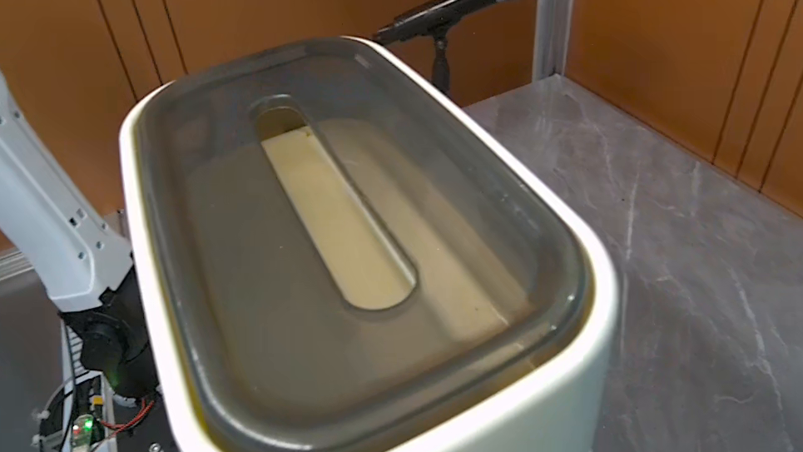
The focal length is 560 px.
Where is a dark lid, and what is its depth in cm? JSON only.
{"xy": [372, 270], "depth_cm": 15.5}
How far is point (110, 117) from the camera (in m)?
0.758
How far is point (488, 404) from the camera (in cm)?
12.2
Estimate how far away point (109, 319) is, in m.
0.485
